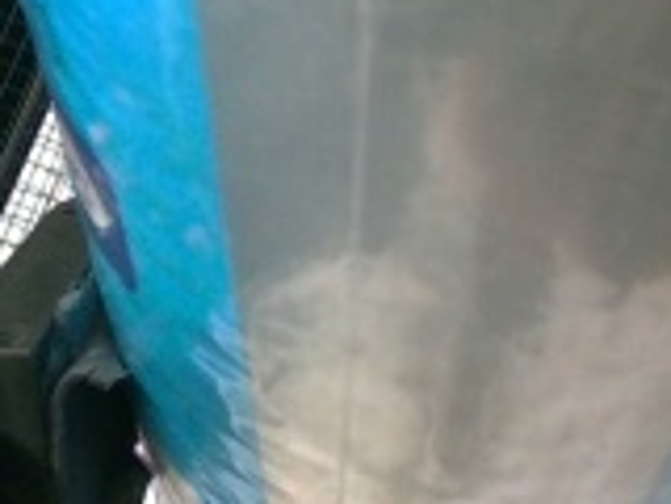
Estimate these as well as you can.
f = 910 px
Q1. What's the depth of the surface at [39, 480] in this frame? Tell me briefly.
A1. I'd say 74 mm.

Q2. How much distance separates the camera from the surface at [325, 392]? Tell me briefly.
A2. Roughly 60 mm.

Q3. Depth reading at the surface at [475, 459]? Tell me briefly.
A3. The camera is 63 mm from the surface at [475, 459].

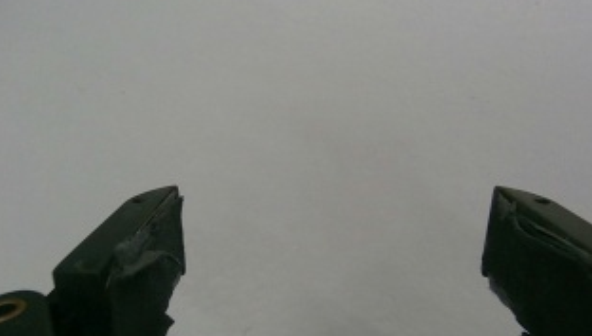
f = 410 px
Q4. What's the depth of the surface at [463, 118] in this frame? Tell me briefly.
A4. I'd say 216 mm.

Q5. How much distance separates the camera from the surface at [243, 8]? Tell me briefly.
A5. Roughly 278 mm.

Q6. Depth reading at the surface at [137, 130]? Tell me briefly.
A6. The camera is 220 mm from the surface at [137, 130].

